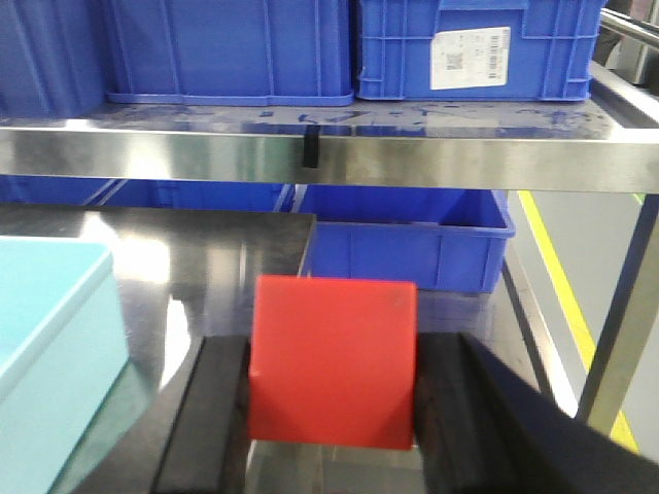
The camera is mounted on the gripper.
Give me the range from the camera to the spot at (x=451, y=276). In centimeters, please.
Estimated at 110.4 centimeters.
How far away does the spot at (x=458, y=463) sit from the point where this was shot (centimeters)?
It's roughly 7.8 centimeters from the lens.
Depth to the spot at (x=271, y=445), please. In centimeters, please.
I'd say 31.8 centimeters.
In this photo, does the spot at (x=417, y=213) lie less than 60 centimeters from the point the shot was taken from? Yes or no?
No.
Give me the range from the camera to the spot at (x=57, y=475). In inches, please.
That's 12.3 inches.
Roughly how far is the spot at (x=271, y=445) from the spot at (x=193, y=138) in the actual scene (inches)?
Straight line: 14.0 inches.
